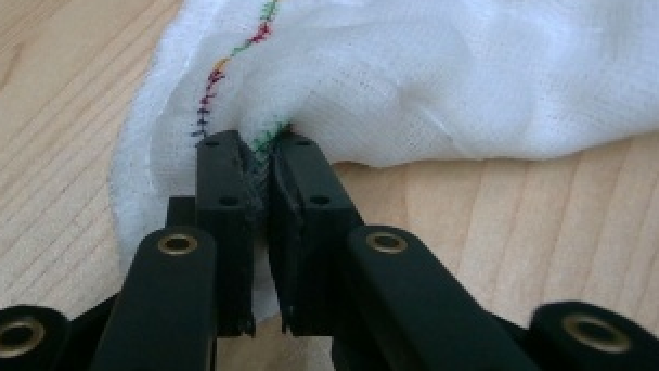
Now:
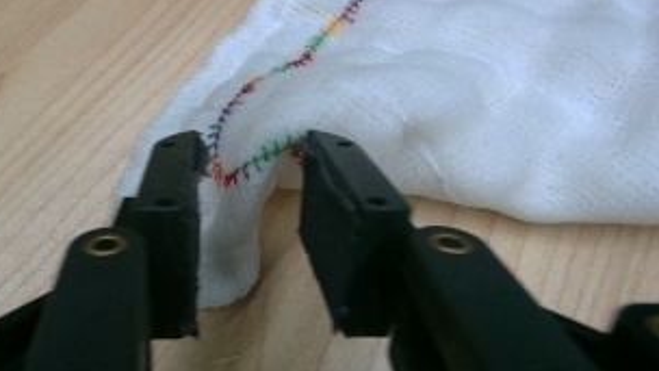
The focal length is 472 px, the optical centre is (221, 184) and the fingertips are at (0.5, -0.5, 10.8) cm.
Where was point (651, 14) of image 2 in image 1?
out of view
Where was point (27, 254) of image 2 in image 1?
[48, 241]
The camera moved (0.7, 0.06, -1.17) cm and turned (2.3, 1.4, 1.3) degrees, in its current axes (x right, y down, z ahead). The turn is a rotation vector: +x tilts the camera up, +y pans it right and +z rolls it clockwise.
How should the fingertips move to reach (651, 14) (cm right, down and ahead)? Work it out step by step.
Match in image 1: out of view, so can't triangulate
Depth by eye ~ 13.4 cm
Right of the camera = (x - centre x) * depth / focal length = (651 - 221) * 13.4 / 472 = 12.2 cm
Down from the camera = (y - centre y) * depth / focal length = (14 - 184) * 13.4 / 472 = -4.8 cm
Offset = (right, down, depth) - fingertips = (12.2, -4.8, 13.4) - (0.5, -0.5, 10.8) = (11.7, -4.3, 2.6) cm
If I closed now, would that point be between the fingertips? no
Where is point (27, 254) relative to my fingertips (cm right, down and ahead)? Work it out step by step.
Match in image 1: (48, 241)
Lens distortion: small
With the camera's turn undone = (48, 241) rotated by (-2.3, -1.4, -1.3) degrees = (35, 265)
Disparity in y = 265 - 254 = 11 px
Pixels from centre = 265 - 184 = 81 px
Depth = (focal length * move down - pixels from centre * move ahead) / disparity = (472 * 0.06 - 81 * (-1.17)) / 11 = (28.32 - (-94.77)) / 11 = 123.09 / 11 = 11.2 cm
Right of the camera = (x - centre x) * depth / focal length = (27 - 221) * 11.2 / 472 = -4.6 cm
Down from the camera = (y - centre y) * depth / focal length = (254 - 184) * 11.2 / 472 = 1.7 cm
Offset = (right, down, depth) - fingertips = (-4.6, 1.7, 11.2) - (0.5, -0.5, 10.8) = (-5.1, 2.2, 0.4) cm
If I closed now, would that point be between the fingertips? no
